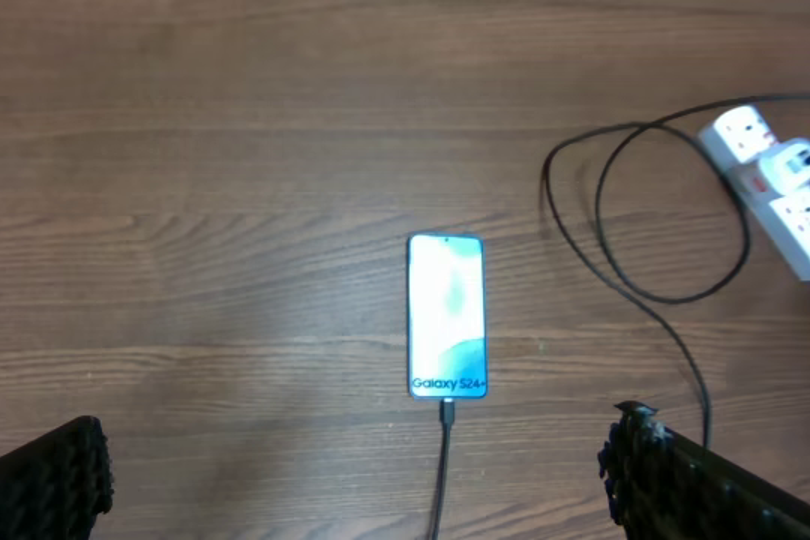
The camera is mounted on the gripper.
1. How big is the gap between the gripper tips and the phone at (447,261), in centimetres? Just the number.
39.9
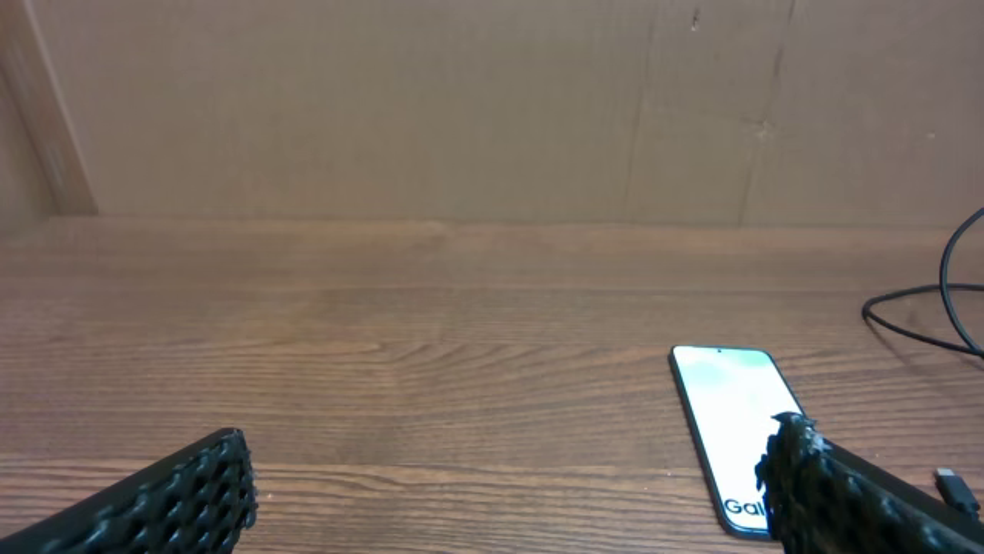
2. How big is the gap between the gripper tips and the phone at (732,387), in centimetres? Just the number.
30.4
